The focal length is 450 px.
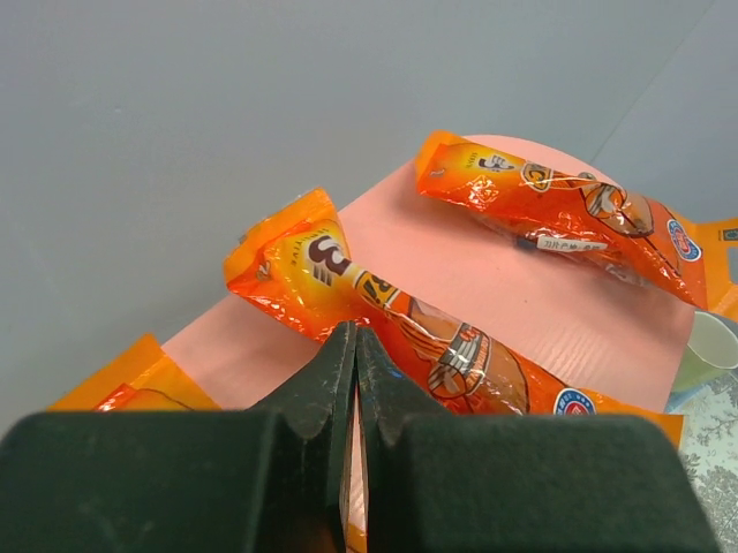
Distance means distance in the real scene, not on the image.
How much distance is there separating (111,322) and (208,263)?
4.02 inches

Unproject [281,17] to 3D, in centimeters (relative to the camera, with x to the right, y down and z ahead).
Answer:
(-5.3, -17.7, 30.3)

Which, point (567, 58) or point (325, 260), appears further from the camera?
point (567, 58)

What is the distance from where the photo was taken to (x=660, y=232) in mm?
221

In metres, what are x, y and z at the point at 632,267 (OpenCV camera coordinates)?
(0.134, -0.006, 0.221)

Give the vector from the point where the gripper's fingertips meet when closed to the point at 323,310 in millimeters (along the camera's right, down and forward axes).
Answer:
(-12, -7, 16)

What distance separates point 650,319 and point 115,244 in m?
0.370

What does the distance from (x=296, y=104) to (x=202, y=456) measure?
0.368 meters

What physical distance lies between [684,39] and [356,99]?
1.823 feet

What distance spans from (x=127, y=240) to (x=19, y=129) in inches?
4.58

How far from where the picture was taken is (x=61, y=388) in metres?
0.439

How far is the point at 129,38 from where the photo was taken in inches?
10.19

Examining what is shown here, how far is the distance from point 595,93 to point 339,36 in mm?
449

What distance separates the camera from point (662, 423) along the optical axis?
0.163 m

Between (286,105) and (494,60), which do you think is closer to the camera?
(286,105)

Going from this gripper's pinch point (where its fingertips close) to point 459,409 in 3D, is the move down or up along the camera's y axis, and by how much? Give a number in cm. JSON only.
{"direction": "down", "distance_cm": 2.6}

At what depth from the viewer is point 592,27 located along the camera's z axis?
50.4cm

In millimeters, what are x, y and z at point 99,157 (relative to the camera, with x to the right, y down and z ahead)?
(-174, -82, 299)

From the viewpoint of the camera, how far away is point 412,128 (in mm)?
467

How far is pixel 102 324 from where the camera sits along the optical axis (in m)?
0.410

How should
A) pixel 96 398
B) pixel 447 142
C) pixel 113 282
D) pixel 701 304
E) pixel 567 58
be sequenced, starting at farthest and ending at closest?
pixel 567 58
pixel 113 282
pixel 447 142
pixel 701 304
pixel 96 398

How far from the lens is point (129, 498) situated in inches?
1.17

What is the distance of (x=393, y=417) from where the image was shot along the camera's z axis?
7.5 cm

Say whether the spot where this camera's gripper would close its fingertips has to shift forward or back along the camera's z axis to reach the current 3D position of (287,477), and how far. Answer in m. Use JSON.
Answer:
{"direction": "back", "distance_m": 0.111}

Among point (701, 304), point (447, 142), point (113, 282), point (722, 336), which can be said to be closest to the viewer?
point (701, 304)

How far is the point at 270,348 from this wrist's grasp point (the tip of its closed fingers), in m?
0.050

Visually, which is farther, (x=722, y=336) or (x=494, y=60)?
(x=722, y=336)
